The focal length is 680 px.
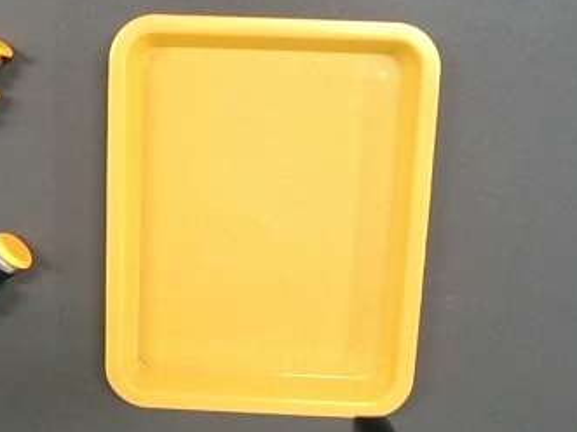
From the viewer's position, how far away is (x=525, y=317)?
2.062ft

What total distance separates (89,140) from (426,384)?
1.212ft

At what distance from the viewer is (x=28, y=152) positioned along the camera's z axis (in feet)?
1.848

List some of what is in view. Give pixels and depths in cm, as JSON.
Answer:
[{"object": "yellow tray", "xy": [272, 216], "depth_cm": 58.9}]

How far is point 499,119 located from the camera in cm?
59.6

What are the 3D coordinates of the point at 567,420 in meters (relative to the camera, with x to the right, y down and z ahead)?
(0.246, 0.183, 0.649)

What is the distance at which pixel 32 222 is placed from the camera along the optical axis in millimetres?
574

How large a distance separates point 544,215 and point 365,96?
7.31 inches

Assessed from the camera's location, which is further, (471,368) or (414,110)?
(471,368)

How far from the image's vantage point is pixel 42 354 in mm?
595

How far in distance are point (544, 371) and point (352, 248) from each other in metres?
0.206

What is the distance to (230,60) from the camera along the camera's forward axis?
56.3cm

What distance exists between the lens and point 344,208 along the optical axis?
594 millimetres

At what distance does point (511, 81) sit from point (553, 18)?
59 mm

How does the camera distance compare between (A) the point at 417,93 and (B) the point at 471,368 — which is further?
(B) the point at 471,368

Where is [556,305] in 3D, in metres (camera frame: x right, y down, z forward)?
(0.231, 0.078, 0.629)

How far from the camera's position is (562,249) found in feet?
2.036
